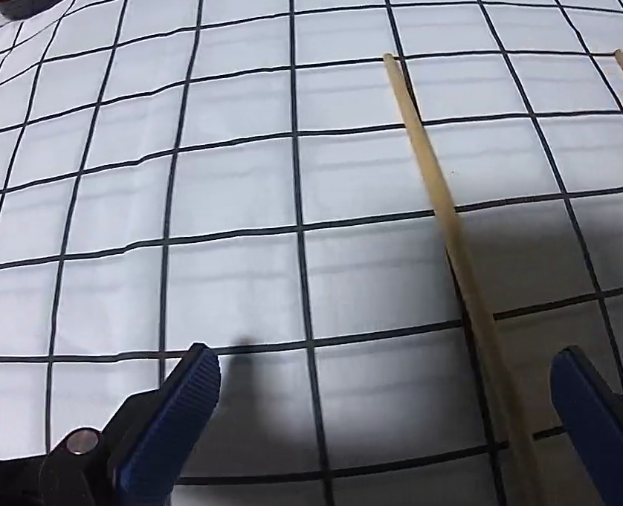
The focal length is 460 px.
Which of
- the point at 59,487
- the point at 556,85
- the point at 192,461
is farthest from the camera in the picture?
the point at 556,85

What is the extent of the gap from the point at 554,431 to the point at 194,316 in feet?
0.379

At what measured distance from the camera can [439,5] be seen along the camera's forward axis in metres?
0.194

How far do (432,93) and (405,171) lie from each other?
1.63 inches

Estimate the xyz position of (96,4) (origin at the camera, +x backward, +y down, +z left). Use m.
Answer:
(-0.217, -0.140, 0.132)

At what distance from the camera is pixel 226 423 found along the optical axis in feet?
0.416

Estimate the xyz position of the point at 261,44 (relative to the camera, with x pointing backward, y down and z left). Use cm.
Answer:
(-19.4, -9.5, 2.6)

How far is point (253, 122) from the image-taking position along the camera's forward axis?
0.569 feet

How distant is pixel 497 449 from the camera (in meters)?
0.113

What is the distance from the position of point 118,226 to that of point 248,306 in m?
0.062

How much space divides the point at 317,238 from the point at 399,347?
0.145 ft

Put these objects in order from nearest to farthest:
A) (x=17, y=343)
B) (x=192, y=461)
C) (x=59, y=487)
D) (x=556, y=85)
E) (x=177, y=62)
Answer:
(x=59, y=487), (x=192, y=461), (x=17, y=343), (x=556, y=85), (x=177, y=62)

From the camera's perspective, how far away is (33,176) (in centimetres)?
17.9

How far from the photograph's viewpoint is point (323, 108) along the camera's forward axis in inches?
6.81

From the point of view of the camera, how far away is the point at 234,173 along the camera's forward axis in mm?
164

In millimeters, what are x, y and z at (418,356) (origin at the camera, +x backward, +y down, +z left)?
(-129, 31, -31)

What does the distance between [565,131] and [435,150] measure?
2.22 inches

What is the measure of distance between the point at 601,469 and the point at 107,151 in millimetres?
200

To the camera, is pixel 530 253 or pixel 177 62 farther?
pixel 177 62

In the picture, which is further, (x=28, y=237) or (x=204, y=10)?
(x=204, y=10)

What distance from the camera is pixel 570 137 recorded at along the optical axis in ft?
0.508

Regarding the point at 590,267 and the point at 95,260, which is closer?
the point at 590,267

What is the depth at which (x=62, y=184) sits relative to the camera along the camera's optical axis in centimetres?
17.4
